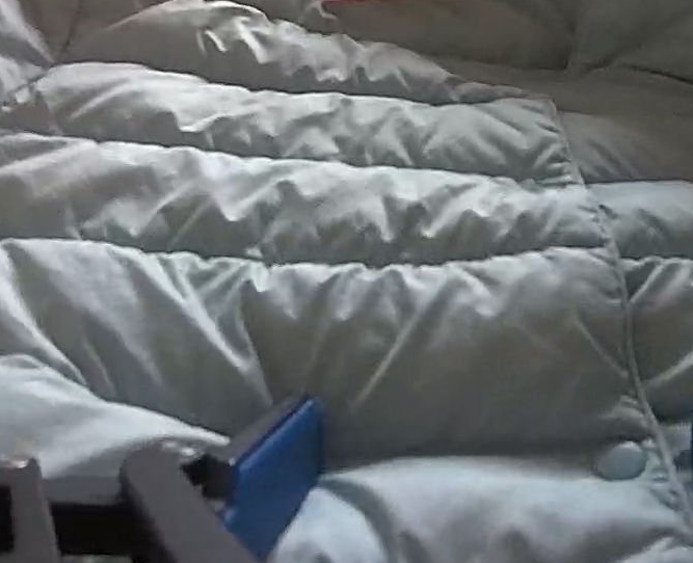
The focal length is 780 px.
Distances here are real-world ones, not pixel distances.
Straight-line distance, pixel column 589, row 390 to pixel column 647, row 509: 3 centimetres.
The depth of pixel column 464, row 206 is 19 centimetres.
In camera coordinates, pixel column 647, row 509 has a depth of 13 centimetres.
